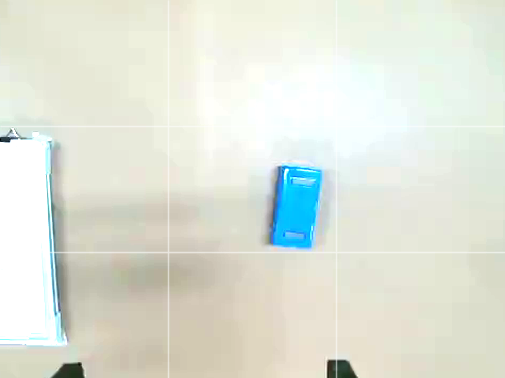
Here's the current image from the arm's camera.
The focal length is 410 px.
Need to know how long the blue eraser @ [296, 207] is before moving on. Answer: About 10.8 cm
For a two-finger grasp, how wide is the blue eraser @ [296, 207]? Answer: About 5.9 cm
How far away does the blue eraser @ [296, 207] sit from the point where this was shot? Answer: About 54.6 cm
